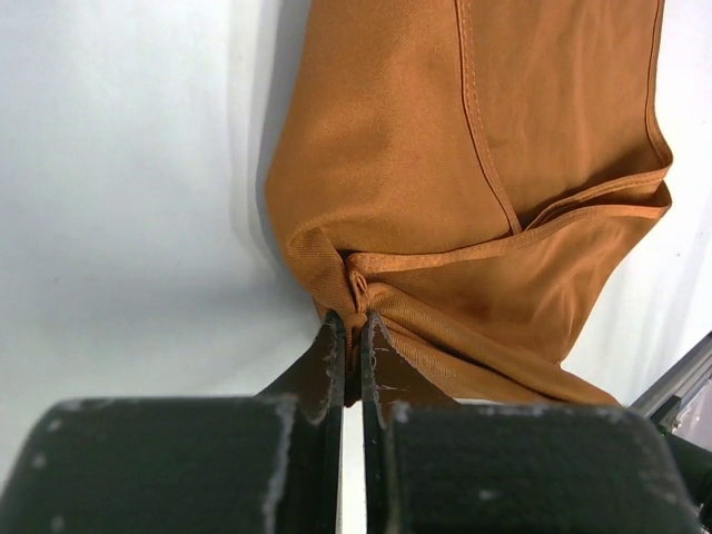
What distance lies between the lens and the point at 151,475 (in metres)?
0.033

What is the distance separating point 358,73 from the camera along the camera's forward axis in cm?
12.5

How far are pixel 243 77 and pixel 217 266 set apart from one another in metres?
0.051

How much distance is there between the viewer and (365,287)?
0.147 meters

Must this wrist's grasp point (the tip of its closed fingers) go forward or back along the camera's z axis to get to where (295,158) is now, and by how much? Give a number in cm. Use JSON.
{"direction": "back", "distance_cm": 2.5}

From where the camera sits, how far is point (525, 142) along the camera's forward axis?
18.9cm

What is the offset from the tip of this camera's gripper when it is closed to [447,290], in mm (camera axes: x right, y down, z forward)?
(46, -5, 36)

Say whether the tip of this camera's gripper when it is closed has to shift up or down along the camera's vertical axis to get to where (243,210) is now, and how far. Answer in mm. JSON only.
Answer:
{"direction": "up", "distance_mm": 32}

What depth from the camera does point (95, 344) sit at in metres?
0.110

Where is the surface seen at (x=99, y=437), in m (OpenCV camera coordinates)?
(-0.019, 0.014, 0.035)

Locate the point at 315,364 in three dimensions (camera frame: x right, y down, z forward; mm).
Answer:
(-6, 23, 99)

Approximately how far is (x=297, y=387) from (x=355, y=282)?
6.0 cm

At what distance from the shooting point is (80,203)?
0.328 feet

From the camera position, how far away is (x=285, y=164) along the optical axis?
124 mm

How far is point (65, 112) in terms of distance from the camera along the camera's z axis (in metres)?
0.094

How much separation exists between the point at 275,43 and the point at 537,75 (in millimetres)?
118

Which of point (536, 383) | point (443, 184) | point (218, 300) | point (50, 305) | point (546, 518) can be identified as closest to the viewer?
point (546, 518)

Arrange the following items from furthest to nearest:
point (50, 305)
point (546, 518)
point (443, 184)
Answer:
1. point (443, 184)
2. point (50, 305)
3. point (546, 518)

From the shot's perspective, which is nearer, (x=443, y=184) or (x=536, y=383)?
(x=443, y=184)

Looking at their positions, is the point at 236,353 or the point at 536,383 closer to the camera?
the point at 236,353

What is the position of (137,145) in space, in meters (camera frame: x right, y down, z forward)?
(-0.048, -0.027, 0.104)

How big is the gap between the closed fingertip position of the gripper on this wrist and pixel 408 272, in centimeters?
3.4

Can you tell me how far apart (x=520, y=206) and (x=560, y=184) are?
0.031m

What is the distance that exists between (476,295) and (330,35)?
0.127m

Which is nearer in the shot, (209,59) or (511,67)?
(209,59)

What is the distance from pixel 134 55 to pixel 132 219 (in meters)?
0.037

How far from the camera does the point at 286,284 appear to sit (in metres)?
0.140
